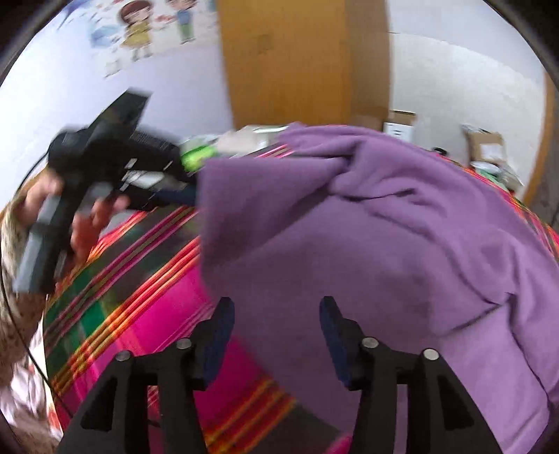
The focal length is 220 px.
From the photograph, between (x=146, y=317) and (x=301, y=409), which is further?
(x=146, y=317)

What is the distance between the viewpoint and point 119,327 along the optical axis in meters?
0.14

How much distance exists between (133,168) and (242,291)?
14.8 cm

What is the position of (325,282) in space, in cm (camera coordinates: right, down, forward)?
(3.8, 3.0, 16.5)

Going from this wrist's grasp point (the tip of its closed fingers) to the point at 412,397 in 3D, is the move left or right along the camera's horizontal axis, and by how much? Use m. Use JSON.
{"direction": "right", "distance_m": 0.046}

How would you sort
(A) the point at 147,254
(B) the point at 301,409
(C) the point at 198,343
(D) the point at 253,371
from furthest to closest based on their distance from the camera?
(A) the point at 147,254 > (D) the point at 253,371 > (B) the point at 301,409 > (C) the point at 198,343

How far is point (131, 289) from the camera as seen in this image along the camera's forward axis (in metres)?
0.17

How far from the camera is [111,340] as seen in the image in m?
0.13

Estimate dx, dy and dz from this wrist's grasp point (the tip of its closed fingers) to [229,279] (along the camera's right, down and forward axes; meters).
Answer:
(-0.042, -0.008, 0.048)

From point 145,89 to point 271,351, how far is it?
1.29m

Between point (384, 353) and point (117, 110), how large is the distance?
22.5 cm

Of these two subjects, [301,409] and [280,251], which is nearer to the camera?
[301,409]

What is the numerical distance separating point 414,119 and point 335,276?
1.26m

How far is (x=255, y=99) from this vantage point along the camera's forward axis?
3.195 feet

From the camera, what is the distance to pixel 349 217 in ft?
0.72

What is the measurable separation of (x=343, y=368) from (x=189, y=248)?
0.18 m

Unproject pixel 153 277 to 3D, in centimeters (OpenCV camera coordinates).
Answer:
(-12.1, 3.2, 18.2)

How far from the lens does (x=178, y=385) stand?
5.1 centimetres

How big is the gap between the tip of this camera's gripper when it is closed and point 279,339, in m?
0.03

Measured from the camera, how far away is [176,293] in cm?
16.9

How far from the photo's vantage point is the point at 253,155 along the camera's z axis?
14.14 inches

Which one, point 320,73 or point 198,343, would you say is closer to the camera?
point 198,343

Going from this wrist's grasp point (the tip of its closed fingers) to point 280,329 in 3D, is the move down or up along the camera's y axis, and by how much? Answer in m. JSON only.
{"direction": "down", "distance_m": 0.023}

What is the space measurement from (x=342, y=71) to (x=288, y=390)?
0.92 metres

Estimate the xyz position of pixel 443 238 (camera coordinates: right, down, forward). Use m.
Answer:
(0.171, -0.007, 0.173)

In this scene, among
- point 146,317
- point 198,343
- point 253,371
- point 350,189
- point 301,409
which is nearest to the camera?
point 198,343

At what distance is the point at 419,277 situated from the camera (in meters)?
0.15
